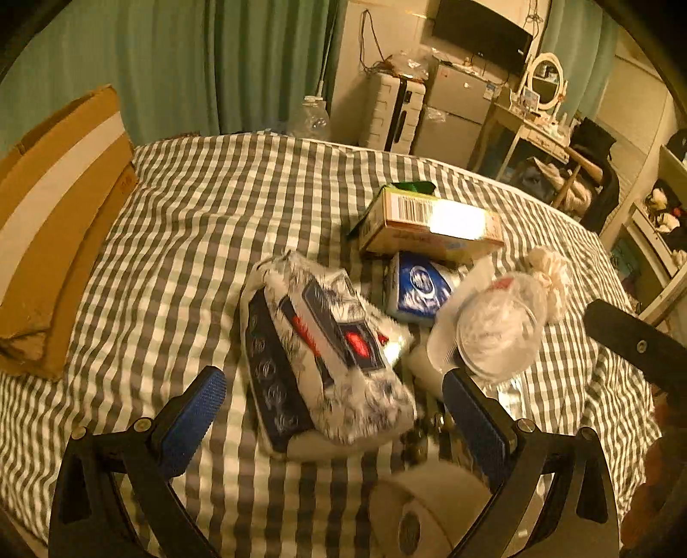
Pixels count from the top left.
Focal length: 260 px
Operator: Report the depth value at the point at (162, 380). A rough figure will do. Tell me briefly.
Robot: Along the camera's viewing axis, the point at (162, 380) is 15 centimeters out.
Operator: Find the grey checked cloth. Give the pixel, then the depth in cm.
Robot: (214, 206), 24 centimeters
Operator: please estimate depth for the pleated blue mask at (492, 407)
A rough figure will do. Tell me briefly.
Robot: I can't see the pleated blue mask here.
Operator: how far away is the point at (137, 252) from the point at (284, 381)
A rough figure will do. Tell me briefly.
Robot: Straight-line distance, the point at (284, 381) to the point at (137, 252): 20 centimeters.
